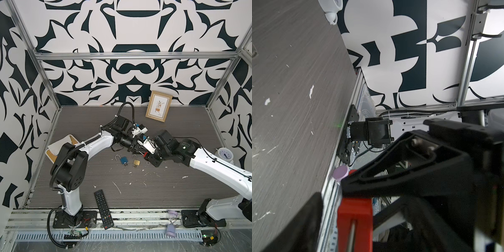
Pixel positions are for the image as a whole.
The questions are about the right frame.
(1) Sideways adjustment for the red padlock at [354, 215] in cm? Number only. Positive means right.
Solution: -0.6
